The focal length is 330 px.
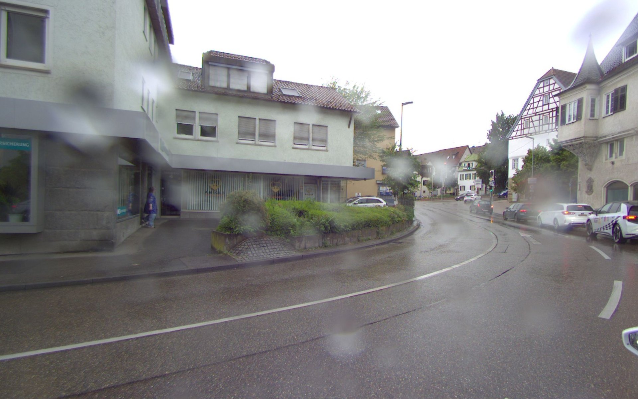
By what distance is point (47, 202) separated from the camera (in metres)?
8.20

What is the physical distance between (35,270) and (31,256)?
17.7 inches

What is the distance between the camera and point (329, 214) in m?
11.3

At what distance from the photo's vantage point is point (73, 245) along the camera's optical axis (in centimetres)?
842

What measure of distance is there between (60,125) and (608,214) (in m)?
18.2

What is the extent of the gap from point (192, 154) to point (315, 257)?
32.9 feet

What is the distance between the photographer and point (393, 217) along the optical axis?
1568 centimetres

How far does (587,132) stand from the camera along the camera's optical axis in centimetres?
2247

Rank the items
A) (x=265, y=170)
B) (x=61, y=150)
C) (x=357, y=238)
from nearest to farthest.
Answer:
(x=61, y=150), (x=357, y=238), (x=265, y=170)

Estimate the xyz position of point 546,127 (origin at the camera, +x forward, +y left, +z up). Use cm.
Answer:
(4833, -3317, 1061)

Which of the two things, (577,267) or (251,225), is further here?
(251,225)

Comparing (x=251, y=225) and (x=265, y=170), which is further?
(x=265, y=170)

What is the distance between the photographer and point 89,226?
337 inches

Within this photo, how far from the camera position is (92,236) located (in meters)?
8.55

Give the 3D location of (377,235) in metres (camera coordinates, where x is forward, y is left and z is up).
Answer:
(13.68, -2.34, -1.35)

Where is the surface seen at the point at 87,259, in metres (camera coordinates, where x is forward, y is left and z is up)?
(7.75, 5.55, -1.31)

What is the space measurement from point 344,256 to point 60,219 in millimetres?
8382

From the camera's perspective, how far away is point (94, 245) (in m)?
8.60

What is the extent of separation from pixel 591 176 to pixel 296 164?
2093 centimetres

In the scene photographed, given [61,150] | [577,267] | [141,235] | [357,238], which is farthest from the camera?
[357,238]

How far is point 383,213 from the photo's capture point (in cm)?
1524

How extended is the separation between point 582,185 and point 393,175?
16.1 metres

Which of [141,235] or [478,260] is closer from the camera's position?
[478,260]
